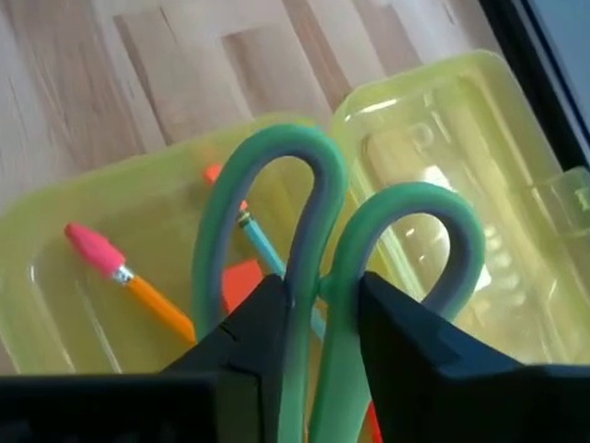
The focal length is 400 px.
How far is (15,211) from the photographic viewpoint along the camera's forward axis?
0.162 meters

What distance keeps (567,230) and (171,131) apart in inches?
9.69

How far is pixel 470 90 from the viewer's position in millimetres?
252

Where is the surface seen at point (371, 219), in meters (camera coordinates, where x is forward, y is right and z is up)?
(0.100, 0.019, 0.000)

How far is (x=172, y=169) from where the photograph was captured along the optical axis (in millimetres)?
186

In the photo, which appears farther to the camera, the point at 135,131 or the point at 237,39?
the point at 237,39

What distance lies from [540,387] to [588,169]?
0.279 metres

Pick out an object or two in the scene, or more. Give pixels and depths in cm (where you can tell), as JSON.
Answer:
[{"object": "green-handled scissors", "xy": [338, 266]}, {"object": "pink eraser", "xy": [97, 250], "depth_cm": 15.5}, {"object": "thin blue pencil", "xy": [275, 266]}]

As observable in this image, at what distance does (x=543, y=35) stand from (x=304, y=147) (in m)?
0.252

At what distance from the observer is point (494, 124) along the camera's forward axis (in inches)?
10.07

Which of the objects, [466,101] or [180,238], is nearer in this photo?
[180,238]

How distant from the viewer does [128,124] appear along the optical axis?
18.3cm

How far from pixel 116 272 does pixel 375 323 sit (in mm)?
116

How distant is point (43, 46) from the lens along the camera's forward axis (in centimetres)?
17.6

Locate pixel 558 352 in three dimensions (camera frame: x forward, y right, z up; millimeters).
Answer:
(245, 161, -80)

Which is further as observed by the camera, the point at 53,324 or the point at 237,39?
the point at 237,39

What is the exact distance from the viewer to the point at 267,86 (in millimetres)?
209

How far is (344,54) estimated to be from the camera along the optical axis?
22.9 centimetres
